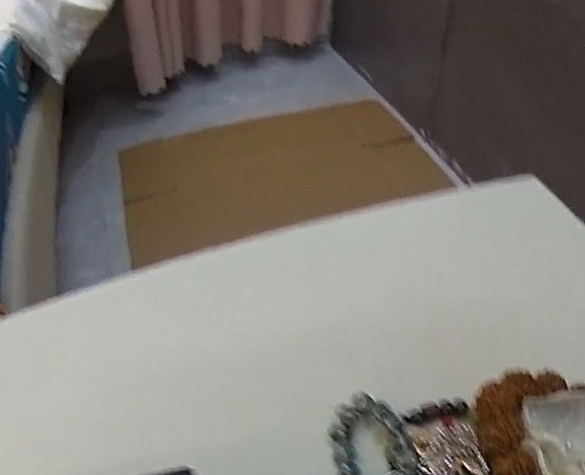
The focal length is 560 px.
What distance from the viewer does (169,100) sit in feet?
5.132

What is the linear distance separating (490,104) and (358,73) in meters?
0.689

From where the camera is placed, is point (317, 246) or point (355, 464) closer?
point (355, 464)

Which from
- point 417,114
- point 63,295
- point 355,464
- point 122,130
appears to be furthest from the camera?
point 122,130

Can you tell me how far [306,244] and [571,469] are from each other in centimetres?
20.6

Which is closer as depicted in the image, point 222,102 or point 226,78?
point 222,102

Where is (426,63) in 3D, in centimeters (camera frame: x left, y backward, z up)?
(-28.7, -125.8, 42.3)

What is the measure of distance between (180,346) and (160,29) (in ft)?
4.393

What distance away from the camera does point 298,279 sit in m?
0.321

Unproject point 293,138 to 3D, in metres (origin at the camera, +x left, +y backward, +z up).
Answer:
(0.005, -1.358, 0.242)

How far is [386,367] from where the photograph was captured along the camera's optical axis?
0.270 meters

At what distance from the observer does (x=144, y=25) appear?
1342mm

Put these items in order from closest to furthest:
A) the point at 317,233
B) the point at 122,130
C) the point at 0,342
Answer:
the point at 0,342 → the point at 317,233 → the point at 122,130

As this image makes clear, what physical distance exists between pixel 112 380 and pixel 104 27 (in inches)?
57.22

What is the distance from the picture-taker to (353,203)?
1.140 metres

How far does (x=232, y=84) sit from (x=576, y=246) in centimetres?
142.5

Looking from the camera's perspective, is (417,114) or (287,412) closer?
(287,412)

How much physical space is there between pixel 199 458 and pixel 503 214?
0.824 feet

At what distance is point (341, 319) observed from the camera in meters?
0.295

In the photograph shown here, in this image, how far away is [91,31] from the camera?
45.42 inches

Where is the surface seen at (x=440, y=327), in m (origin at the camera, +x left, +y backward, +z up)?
(-0.079, -0.288, -0.047)

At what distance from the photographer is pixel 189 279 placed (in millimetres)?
327

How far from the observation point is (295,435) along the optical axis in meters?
0.243
